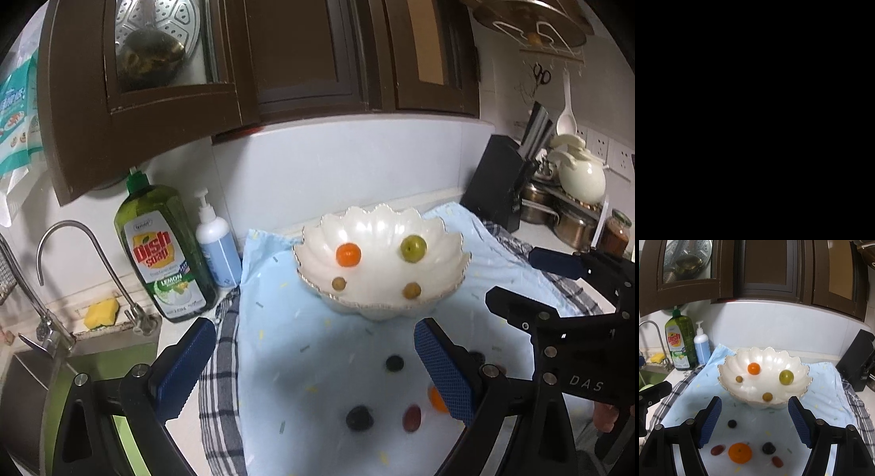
Operator: Checking: how far is the green fruit at (786, 377) from the light blue cloth at (821, 396)? [centimeters]
Robot: approximately 13.7 cm
Operator: Report the depth value at the small orange fruit at (753, 368). [centimeters]
Robot: approximately 40.8 cm
Operator: How far from the camera would you say the white scalloped bowl at (799, 368) is? [centimeters]
Robot: approximately 38.7 cm
Operator: Need the closer of the green fruit at (786, 377) and the surface at (654, 388) to the camera.
Robot: the surface at (654, 388)
Operator: What's the length of the vector from the surface at (832, 376) to the small orange fruit at (753, 368)? [centimeters]
Robot: approximately 31.5 cm
Operator: What's the depth of the light blue cloth at (821, 396) in this frame? [centimeters]
Robot: approximately 33.2 cm
Operator: how about the surface at (832, 376), is it farther than 20 cm from the camera
Write 1 for yes and 0 for no.
Robot: 1
